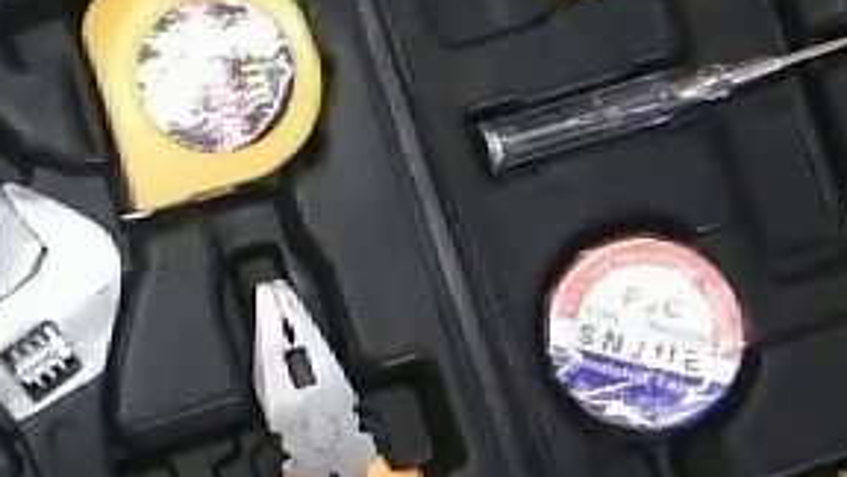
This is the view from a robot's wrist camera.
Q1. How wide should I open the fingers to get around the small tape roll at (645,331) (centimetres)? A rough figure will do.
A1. 5 centimetres

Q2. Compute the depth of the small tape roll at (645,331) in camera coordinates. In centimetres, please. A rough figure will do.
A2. 37 centimetres

